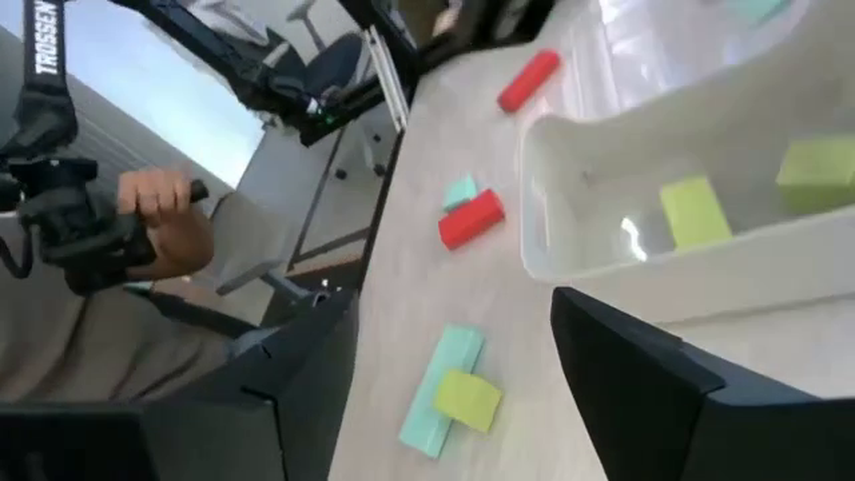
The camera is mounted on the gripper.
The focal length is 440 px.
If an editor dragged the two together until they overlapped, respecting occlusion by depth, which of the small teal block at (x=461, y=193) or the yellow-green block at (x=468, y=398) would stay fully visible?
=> the yellow-green block
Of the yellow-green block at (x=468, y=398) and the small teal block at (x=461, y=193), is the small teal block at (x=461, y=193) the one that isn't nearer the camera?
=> yes
